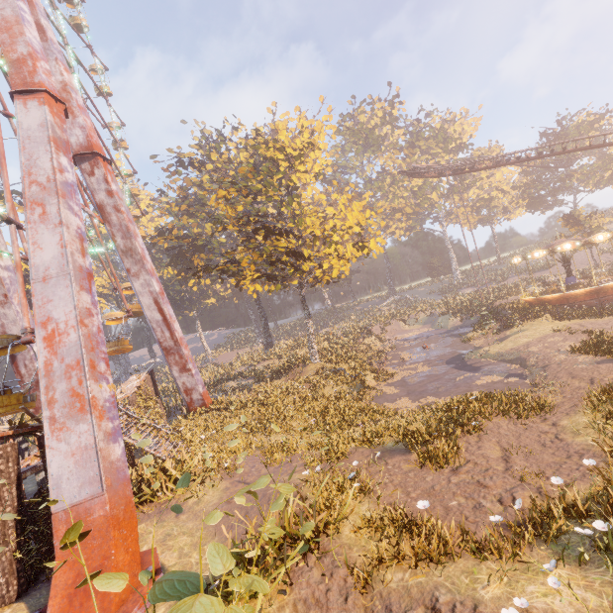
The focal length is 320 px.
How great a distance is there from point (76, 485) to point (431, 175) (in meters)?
42.5

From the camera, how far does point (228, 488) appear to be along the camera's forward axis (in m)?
10.2

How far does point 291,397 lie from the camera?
20035mm

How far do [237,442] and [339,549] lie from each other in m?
4.71

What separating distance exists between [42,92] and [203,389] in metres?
16.6

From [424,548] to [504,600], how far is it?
1.26m

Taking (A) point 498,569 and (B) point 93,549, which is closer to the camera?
(A) point 498,569

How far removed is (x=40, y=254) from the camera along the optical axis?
9.24 m

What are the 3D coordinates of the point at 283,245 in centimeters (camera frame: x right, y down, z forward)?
(-160, -436, 2242)

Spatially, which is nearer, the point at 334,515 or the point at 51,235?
the point at 334,515

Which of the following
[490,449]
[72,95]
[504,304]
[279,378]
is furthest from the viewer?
[504,304]

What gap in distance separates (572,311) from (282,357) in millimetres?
25599

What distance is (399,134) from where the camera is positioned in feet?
217

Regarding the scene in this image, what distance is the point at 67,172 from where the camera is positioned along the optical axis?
431 inches

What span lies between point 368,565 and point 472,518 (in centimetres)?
230

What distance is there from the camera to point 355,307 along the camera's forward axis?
3005 inches

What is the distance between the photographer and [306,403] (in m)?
17.9

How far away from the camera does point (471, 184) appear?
57948 millimetres

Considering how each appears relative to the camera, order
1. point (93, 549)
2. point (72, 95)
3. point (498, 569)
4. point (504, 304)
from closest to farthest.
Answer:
point (498, 569) → point (93, 549) → point (72, 95) → point (504, 304)

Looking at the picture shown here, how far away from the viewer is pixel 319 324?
6588cm

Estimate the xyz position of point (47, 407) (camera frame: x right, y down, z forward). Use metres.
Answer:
(-6.24, 2.43, 7.67)

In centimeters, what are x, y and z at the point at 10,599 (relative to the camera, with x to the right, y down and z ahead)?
(-660, 653, 713)

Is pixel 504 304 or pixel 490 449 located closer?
pixel 490 449
